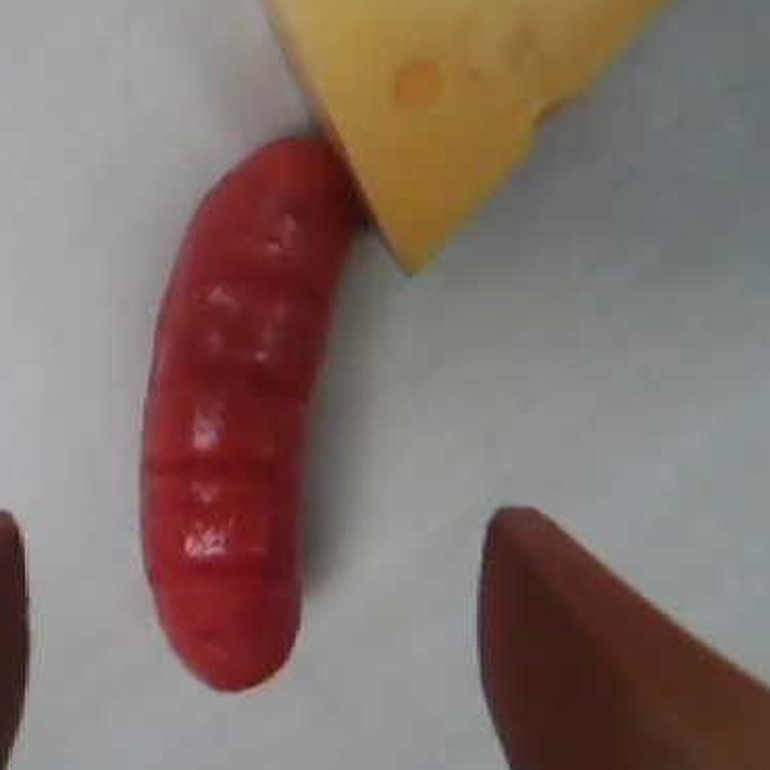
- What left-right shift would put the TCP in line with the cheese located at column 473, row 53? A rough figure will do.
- 0.03 m right
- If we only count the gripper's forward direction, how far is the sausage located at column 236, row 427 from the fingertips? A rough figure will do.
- about 0.04 m
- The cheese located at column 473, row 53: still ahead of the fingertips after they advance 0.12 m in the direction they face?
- nope
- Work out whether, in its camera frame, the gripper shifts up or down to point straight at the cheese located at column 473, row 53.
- up
